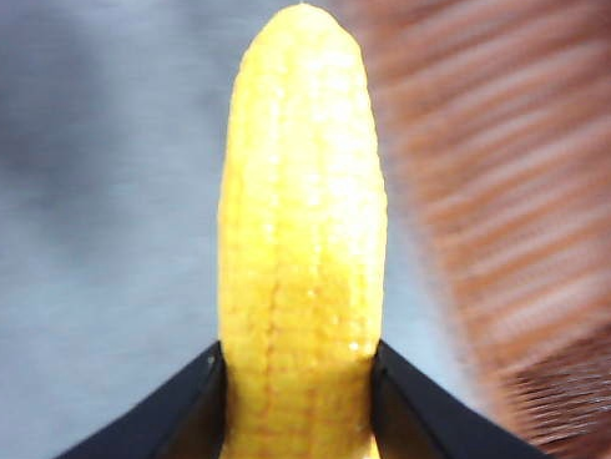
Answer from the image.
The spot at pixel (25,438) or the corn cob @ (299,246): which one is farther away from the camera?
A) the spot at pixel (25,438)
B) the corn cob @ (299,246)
B
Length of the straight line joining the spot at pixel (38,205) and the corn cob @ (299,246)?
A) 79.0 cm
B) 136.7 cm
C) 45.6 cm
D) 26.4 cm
D
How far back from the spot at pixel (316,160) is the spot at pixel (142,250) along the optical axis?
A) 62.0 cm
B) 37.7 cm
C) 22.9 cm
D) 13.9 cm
C
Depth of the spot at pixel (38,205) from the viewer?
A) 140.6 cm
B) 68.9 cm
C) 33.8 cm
C
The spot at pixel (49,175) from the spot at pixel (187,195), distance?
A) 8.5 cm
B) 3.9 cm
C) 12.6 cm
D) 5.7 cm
A
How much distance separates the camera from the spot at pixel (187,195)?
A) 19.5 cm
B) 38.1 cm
B
